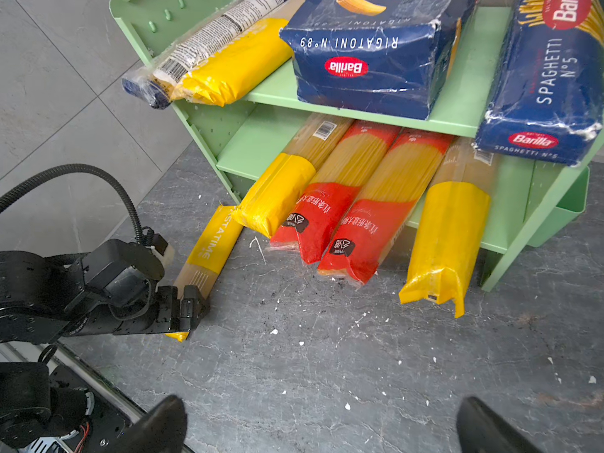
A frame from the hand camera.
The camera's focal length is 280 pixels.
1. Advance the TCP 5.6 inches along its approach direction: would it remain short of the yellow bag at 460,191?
Yes
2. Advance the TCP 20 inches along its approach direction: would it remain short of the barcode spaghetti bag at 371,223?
No
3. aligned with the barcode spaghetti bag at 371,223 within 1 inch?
No
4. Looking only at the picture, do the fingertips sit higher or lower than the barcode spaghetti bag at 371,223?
Lower
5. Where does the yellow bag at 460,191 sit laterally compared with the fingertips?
Right: 0.17 meters
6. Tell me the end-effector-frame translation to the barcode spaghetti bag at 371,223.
Right: 0.05 meters, down: 0.04 meters, forward: 0.26 meters
